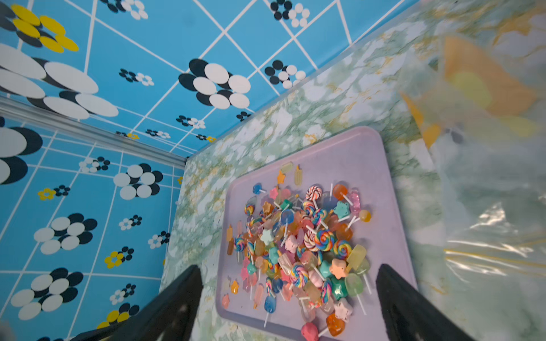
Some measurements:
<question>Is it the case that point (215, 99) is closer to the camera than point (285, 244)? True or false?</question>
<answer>false</answer>
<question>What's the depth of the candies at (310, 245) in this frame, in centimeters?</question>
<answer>26.2 centimeters</answer>
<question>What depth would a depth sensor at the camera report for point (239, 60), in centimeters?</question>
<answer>43.2 centimeters</answer>
